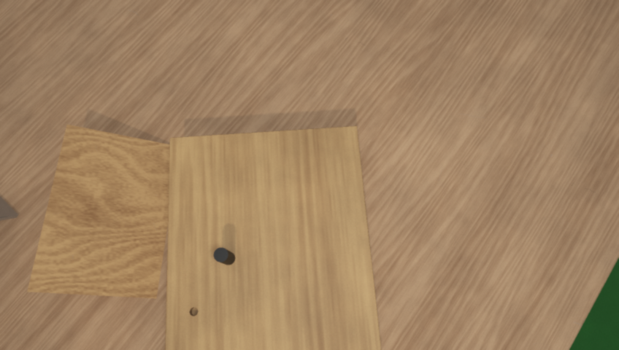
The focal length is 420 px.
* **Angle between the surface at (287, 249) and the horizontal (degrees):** 0 degrees
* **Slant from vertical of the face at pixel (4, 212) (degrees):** 26 degrees
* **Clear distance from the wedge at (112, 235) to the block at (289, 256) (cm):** 0.6 centimeters
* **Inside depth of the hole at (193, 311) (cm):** 0.6 centimeters
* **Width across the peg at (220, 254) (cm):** 1.0 centimeters
